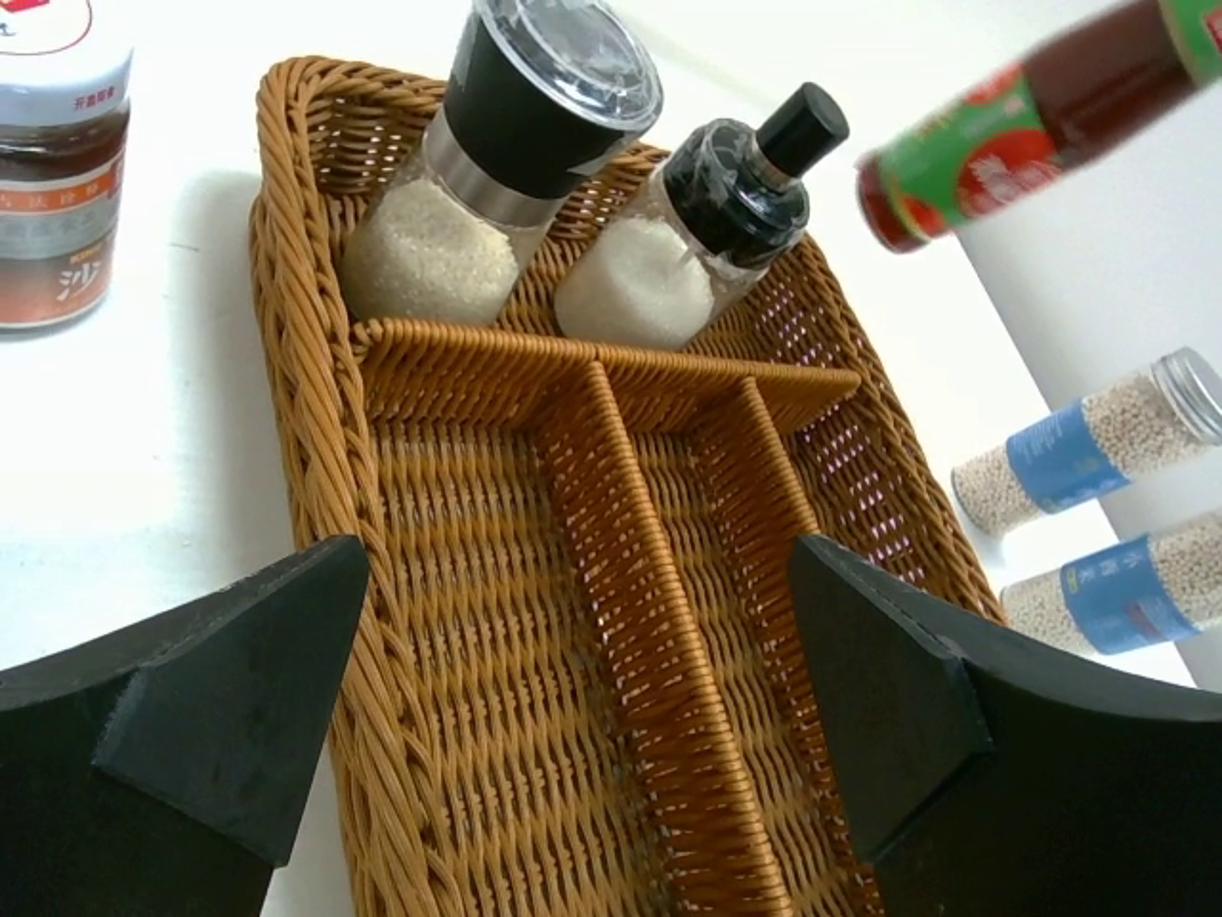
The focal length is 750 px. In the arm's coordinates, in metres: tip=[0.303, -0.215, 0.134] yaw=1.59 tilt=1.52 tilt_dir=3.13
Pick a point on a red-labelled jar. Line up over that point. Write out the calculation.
Red-labelled jar: at (58, 172)
Going straight down, the gripper lands at: (377, 707)
Offset right in the picture: about -0.123 m
Offset up in the picture: about 0.094 m
Picture right, in the arm's axes = (cos(yaw), sin(yaw)) = (cos(1.59), sin(1.59)) = (-0.019, 1.000)
Picture up, in the arm's axes = (-sin(yaw), cos(yaw)) = (-1.000, -0.019)
Move = offset right * picture right + offset up * picture up = -0.123 * (-0.019, 1.000) + 0.094 * (-1.000, -0.019) = (-0.092, -0.125) m
New position = tip + move = (0.303, -0.215) + (-0.092, -0.125) = (0.211, -0.340) m
Length of the move = sqrt((-0.092)^2 + (-0.125)^2) = 0.155 m
Lined up before moving (within 0.02 m)? 0.155 >= 0.02, so no
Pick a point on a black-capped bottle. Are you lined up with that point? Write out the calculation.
Black-capped bottle: at (716, 209)
Going straight down, the gripper lands at: (377, 707)
Offset right in the picture: about 0.061 m
Offset up in the picture: about 0.166 m
Picture right, in the arm's axes = (cos(yaw), sin(yaw)) = (cos(1.59), sin(1.59)) = (-0.019, 1.000)
Picture up, in the arm's axes = (-sin(yaw), cos(yaw)) = (-1.000, -0.019)
Move = offset right * picture right + offset up * picture up = 0.061 * (-0.019, 1.000) + 0.166 * (-1.000, -0.019) = (-0.167, 0.058) m
New position = tip + move = (0.303, -0.215) + (-0.167, 0.058) = (0.136, -0.157) m
Length of the move = sqrt((-0.167)^2 + 0.058^2) = 0.177 m
Lined up (within 0.02 m)? 0.177 >= 0.02, so no
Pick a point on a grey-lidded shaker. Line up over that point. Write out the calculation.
Grey-lidded shaker: at (508, 153)
Going straight down, the gripper lands at: (377, 707)
Offset right in the picture: about -0.023 m, after correcting for the viewing angle (in raw pixels, the point is right of the landing spot)
Offset up in the picture: about 0.129 m
Picture right, in the arm's axes = (cos(yaw), sin(yaw)) = (cos(1.59), sin(1.59)) = (-0.019, 1.000)
Picture up, in the arm's axes = (-sin(yaw), cos(yaw)) = (-1.000, -0.019)
Move = offset right * picture right + offset up * picture up = -0.023 * (-0.019, 1.000) + 0.129 * (-1.000, -0.019) = (-0.129, -0.025) m
New position = tip + move = (0.303, -0.215) + (-0.129, -0.025) = (0.174, -0.240) m
Length of the move = sqrt((-0.129)^2 + (-0.025)^2) = 0.131 m
Lined up before moving (within 0.02 m)? 0.131 >= 0.02, so no
